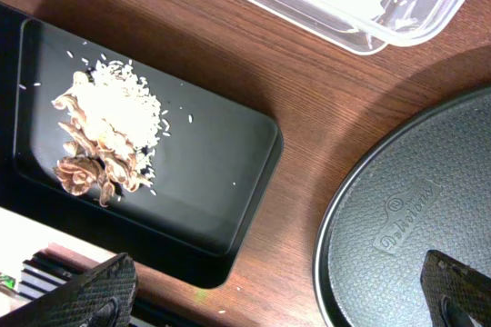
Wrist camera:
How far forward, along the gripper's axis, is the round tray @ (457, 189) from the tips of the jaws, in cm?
16.0
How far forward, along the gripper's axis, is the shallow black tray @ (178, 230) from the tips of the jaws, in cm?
18.3
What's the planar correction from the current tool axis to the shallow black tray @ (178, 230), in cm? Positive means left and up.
[11.1, -13.1]
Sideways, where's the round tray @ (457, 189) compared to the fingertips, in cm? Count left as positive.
-16.1
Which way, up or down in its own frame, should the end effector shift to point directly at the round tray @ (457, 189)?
down
